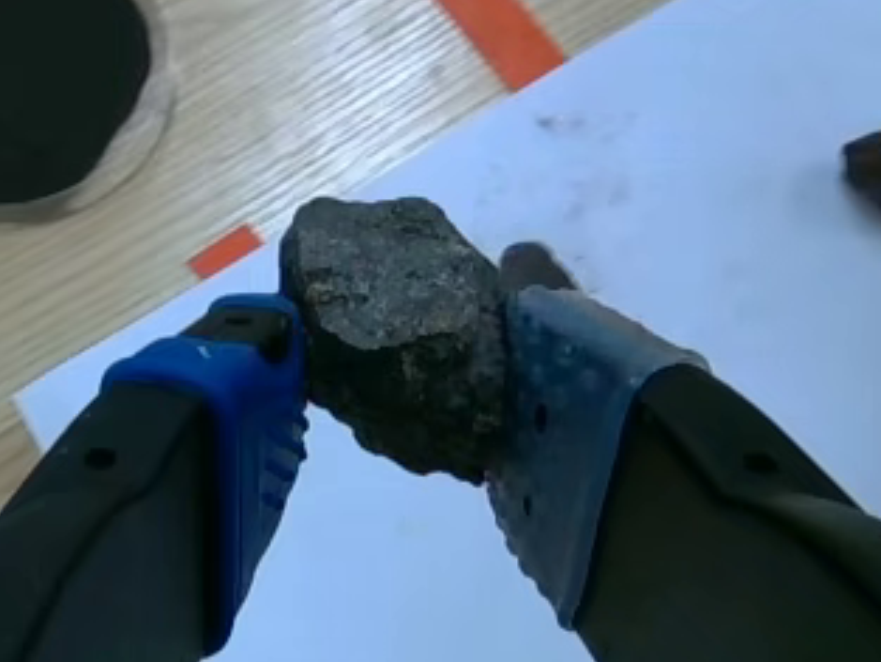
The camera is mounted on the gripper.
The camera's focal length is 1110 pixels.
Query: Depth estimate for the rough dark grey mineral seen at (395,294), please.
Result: approximately 14.3cm
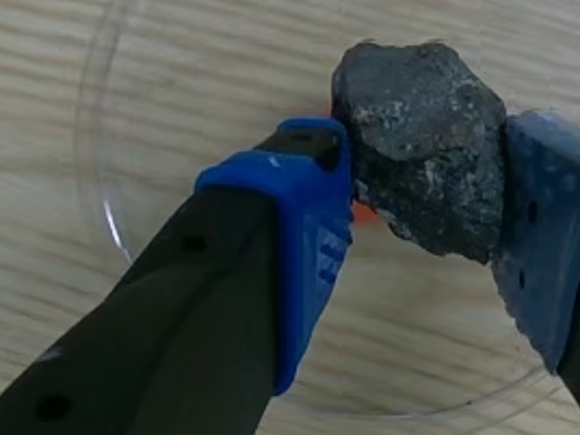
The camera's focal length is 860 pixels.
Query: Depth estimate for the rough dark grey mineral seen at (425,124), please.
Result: approximately 13.8cm
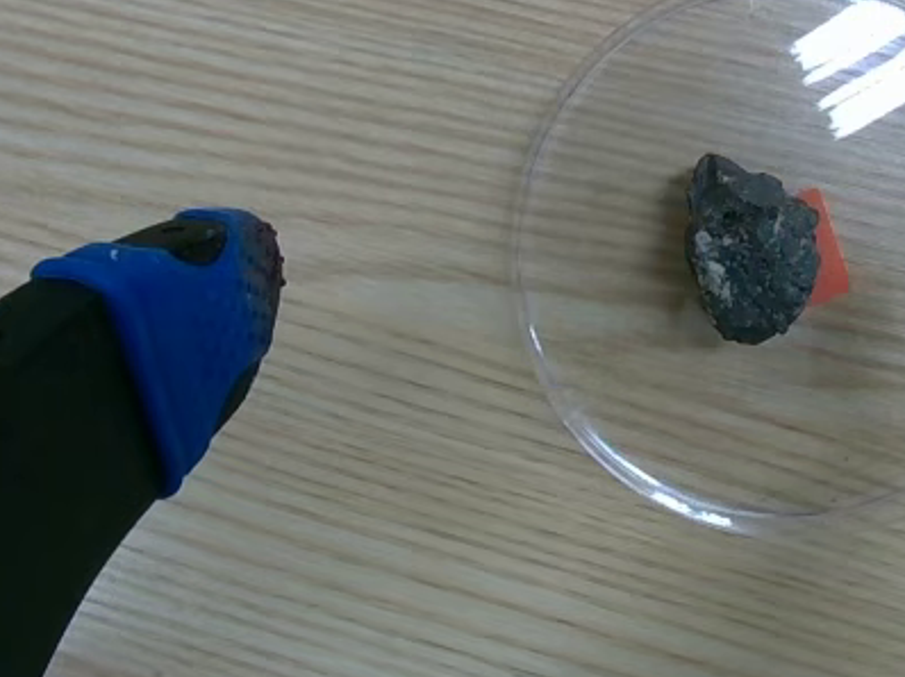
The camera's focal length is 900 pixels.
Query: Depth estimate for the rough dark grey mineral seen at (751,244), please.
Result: approximately 13.8cm
